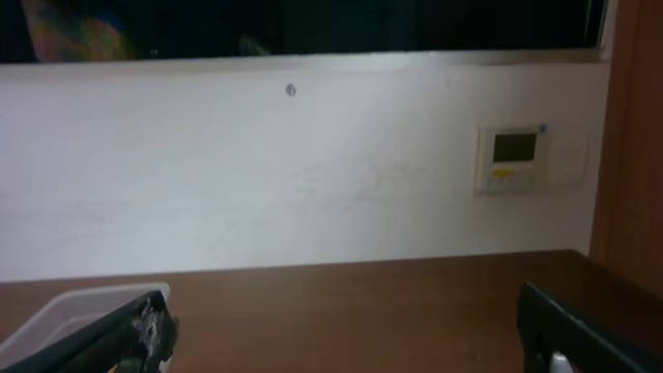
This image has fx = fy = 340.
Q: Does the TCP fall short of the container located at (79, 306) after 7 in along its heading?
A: yes
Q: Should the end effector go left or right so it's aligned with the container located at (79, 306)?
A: left
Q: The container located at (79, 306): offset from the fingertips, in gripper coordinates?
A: 11.9 in to the left; 9.0 in down; 9.1 in forward
